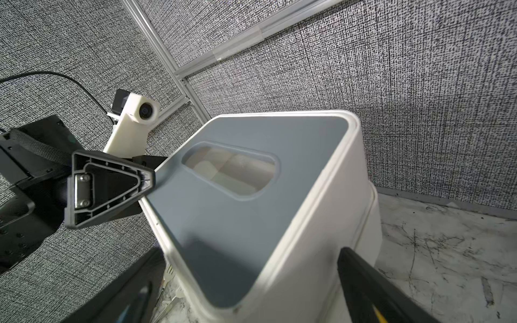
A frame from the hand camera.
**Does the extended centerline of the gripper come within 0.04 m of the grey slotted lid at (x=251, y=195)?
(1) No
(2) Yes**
(2) Yes

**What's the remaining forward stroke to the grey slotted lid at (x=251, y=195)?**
0.026 m

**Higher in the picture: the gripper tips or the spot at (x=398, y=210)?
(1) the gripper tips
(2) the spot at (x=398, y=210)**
(2) the spot at (x=398, y=210)

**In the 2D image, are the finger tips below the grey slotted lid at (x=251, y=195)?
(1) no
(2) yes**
(2) yes

